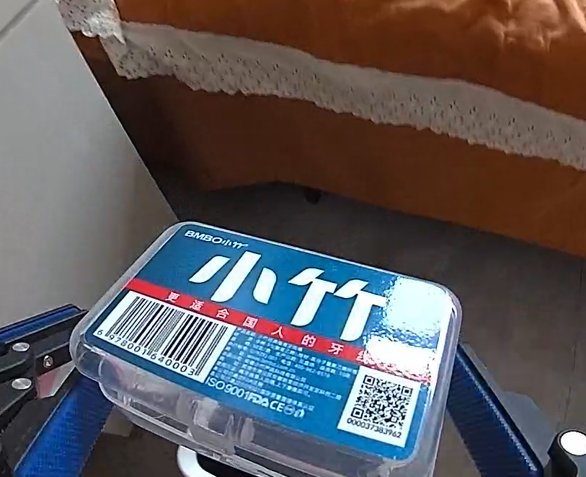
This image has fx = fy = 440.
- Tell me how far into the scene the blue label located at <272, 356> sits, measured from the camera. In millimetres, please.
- 89 mm
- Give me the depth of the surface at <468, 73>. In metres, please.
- 0.431 m
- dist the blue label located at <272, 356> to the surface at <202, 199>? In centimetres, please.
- 88.0 cm
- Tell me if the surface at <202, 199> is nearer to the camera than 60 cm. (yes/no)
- no
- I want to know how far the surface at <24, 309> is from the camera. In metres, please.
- 0.374 m
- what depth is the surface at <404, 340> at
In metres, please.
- 0.092 m
